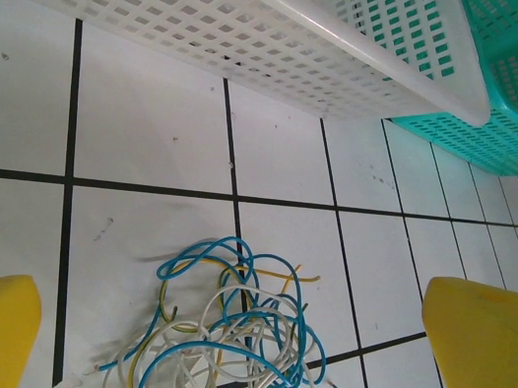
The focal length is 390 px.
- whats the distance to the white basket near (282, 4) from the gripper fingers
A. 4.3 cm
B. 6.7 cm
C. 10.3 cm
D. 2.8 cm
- C
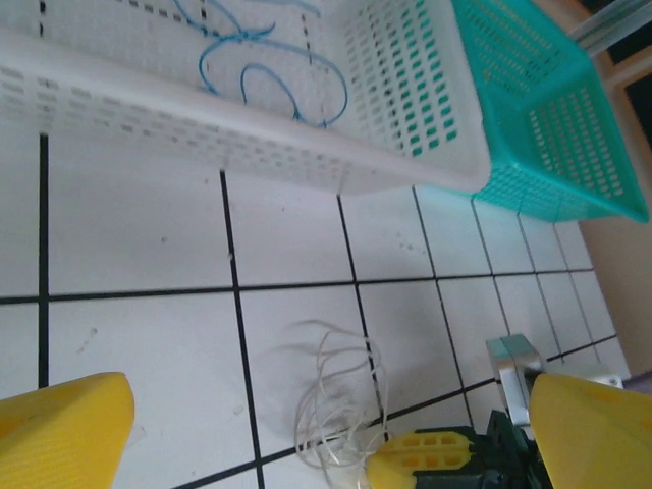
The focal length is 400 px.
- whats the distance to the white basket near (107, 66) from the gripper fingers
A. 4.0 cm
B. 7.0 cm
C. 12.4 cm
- C
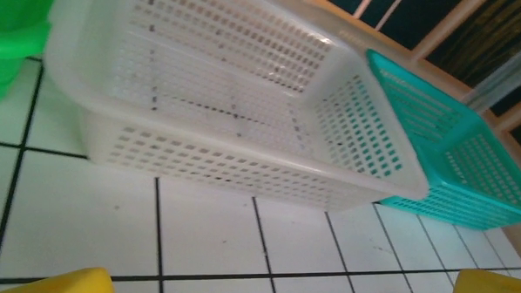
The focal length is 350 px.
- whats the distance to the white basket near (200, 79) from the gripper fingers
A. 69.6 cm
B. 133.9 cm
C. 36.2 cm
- C
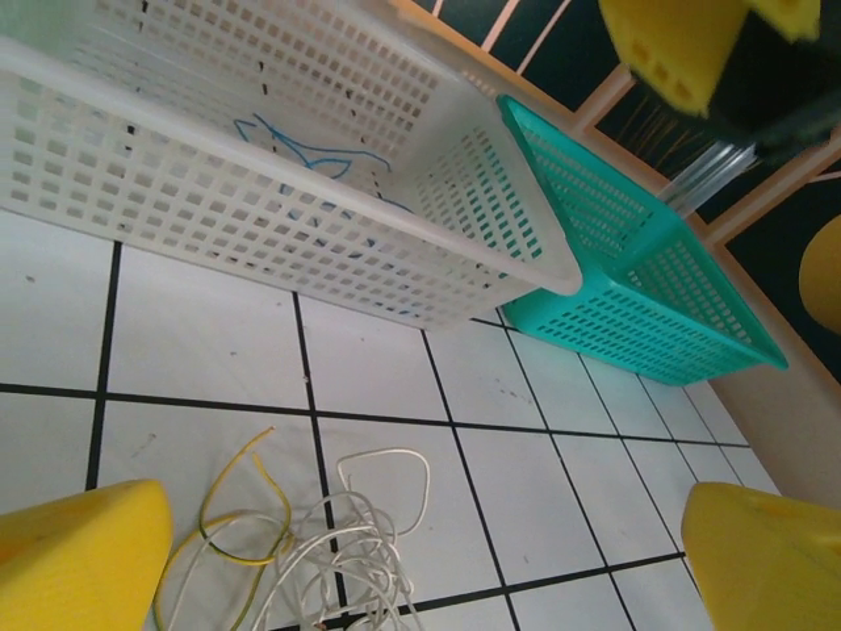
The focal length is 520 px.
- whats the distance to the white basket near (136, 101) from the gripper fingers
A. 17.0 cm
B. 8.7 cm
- A
